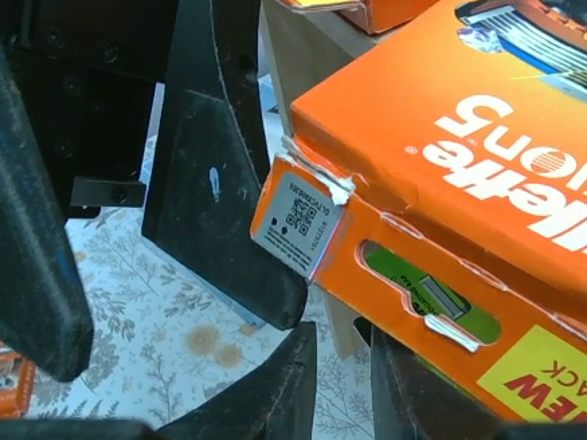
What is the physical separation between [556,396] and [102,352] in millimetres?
615

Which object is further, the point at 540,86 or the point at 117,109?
the point at 117,109

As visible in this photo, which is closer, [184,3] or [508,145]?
[508,145]

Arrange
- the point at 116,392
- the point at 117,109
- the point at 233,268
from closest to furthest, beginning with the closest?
the point at 233,268, the point at 117,109, the point at 116,392

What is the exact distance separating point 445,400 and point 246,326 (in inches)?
21.57

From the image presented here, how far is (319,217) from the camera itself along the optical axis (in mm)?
122

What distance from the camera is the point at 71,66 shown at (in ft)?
0.52

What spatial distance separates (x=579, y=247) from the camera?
8.7cm

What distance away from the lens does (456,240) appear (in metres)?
0.10

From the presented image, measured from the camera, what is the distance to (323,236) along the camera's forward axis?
12.2 cm

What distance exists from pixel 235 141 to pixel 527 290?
0.09m

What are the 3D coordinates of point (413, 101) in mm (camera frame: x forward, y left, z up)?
(118, -27, 26)

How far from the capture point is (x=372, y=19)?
18.1 cm

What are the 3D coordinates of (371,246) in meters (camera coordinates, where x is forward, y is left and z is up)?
(0.117, -0.018, -0.006)

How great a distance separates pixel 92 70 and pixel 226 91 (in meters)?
0.04

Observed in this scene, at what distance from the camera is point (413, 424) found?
73 millimetres

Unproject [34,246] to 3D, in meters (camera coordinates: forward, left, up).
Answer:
(0.095, 0.044, -0.005)

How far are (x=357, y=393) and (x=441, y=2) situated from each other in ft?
1.52

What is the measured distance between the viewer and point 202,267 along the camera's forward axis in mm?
160

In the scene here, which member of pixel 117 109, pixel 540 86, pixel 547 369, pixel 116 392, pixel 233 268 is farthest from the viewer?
pixel 116 392

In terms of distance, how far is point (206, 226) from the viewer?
15.9 cm
